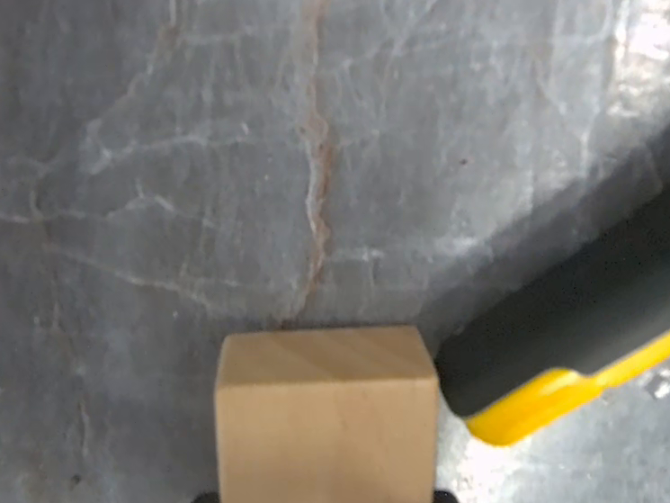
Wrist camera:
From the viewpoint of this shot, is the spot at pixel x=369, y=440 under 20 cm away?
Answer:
yes
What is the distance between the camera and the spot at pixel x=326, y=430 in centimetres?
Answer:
8.2
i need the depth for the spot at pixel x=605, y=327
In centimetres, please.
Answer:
7.7
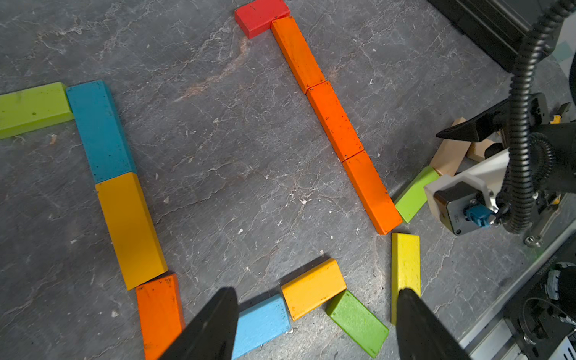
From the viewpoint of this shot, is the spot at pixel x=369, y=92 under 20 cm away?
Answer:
no
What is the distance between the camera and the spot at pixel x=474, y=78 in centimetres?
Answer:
35.3
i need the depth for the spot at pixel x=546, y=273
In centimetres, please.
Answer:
30.9
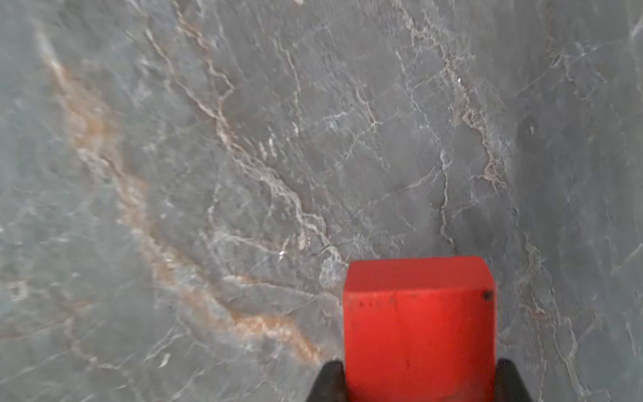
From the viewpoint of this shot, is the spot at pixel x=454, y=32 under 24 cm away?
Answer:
yes
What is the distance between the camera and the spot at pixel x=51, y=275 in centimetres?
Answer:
14.4
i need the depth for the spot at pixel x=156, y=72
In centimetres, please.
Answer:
13.6
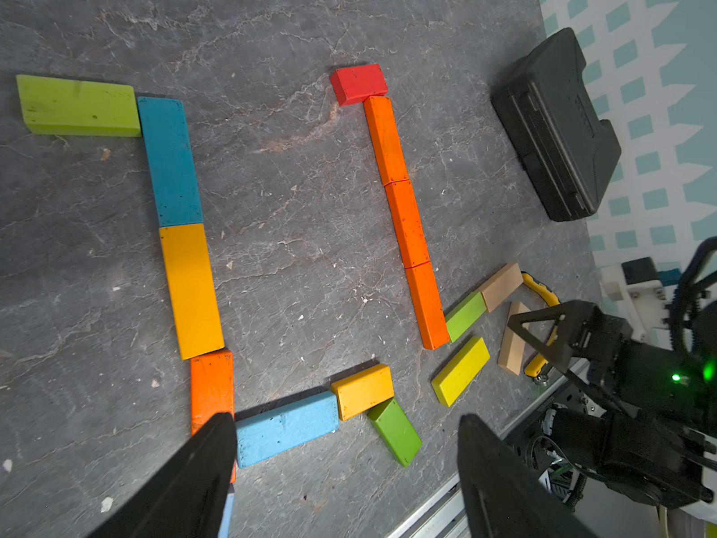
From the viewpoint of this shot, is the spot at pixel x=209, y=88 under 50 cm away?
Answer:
yes
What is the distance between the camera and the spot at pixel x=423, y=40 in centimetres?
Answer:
39.3
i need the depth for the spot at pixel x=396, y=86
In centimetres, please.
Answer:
36.0
